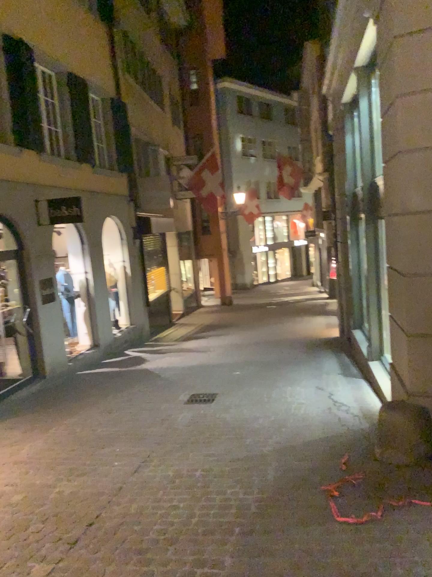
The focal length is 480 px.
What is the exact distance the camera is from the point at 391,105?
3.63 meters

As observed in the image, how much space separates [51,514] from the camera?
3.39 meters

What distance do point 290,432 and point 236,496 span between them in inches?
51.1

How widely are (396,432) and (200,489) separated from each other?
1543mm

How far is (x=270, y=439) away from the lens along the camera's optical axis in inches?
175

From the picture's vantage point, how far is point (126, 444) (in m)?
4.63

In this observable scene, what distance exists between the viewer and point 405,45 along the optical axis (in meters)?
3.45

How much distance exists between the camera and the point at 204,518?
3139 mm

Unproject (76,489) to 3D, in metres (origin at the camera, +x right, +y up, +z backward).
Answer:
(-1.09, -1.62, -3.76)

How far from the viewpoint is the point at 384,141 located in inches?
148

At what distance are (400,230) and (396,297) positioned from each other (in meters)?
0.53

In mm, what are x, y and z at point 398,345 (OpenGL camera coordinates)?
(1434, -490, -3742)

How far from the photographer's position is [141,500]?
137 inches

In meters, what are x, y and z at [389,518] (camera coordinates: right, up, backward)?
(1.05, -1.42, -2.87)

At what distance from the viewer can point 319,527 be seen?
2.87m
